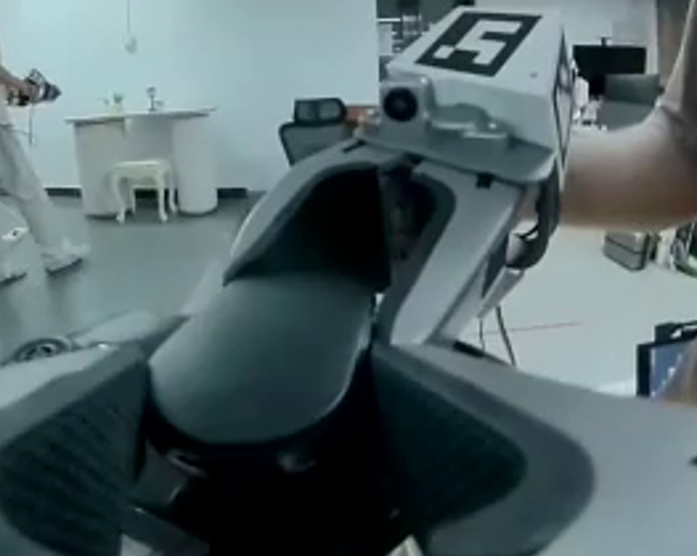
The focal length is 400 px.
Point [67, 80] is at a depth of 241.6 cm.
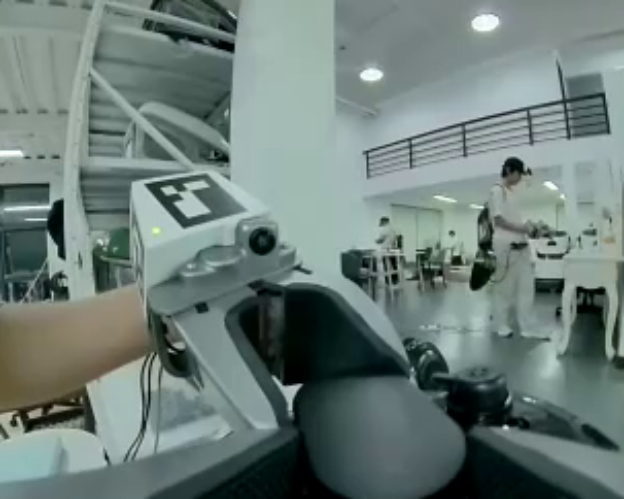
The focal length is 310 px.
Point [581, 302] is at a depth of 257.6 cm.
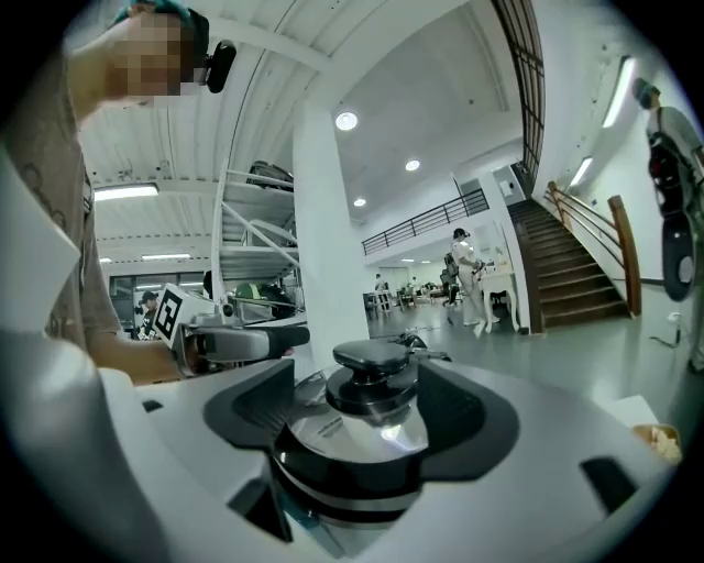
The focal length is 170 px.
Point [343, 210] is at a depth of 93.6 cm.
